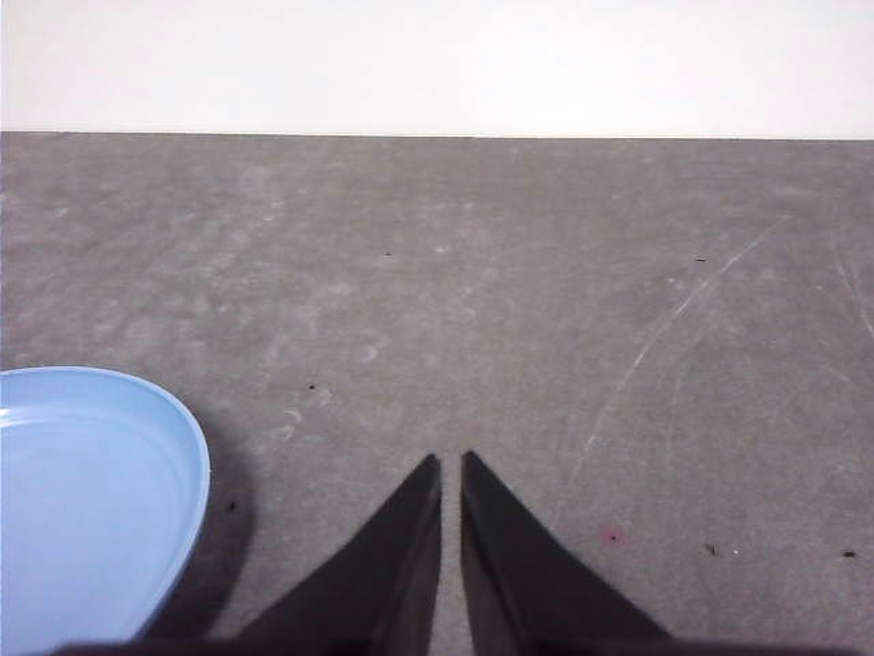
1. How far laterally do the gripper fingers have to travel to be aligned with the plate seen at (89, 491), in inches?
Maybe 6.0 inches left.
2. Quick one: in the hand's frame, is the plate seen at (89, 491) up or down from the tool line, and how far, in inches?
Move the gripper 3.5 inches down.
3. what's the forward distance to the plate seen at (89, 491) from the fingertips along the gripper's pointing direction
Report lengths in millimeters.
That'd be 117 millimeters.
